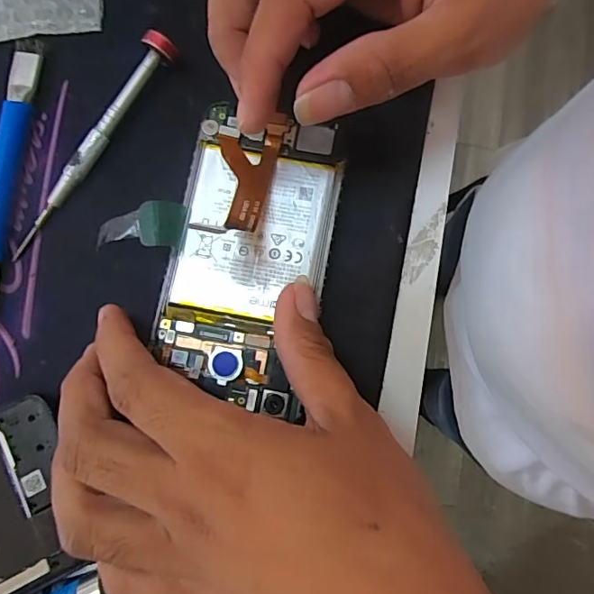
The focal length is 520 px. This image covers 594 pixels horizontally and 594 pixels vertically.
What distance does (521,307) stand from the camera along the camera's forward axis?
11.41 inches

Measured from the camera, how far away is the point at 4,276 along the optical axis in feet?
0.777

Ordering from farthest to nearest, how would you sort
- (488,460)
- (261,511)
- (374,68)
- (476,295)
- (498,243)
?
(488,460), (476,295), (498,243), (374,68), (261,511)

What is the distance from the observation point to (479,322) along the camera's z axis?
0.364 metres

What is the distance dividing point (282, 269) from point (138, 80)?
11.2cm

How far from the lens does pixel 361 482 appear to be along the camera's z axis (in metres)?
0.159

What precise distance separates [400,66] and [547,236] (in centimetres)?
12.8

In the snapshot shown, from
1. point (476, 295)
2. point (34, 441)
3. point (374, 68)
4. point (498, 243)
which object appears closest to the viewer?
point (374, 68)

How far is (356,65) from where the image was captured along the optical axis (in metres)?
0.179

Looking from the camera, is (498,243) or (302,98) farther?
(498,243)

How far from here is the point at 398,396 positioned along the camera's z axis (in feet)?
0.743

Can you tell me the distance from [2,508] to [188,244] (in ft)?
0.433

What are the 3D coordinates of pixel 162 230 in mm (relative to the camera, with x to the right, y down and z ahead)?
(-56, -28, 219)

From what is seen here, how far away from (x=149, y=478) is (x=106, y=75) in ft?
0.630

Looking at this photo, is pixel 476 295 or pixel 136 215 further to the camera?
pixel 476 295

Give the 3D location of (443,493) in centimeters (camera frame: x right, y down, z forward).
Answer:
(34.4, 46.2, 121.4)

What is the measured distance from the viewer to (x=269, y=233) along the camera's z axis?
22.9 centimetres

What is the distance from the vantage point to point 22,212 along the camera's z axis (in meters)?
0.244

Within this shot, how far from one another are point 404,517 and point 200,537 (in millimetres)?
65

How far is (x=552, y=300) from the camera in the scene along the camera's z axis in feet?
0.828

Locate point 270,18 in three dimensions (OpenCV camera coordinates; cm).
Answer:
(-0.9, -9.4, 17.2)

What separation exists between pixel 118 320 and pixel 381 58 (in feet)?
0.461
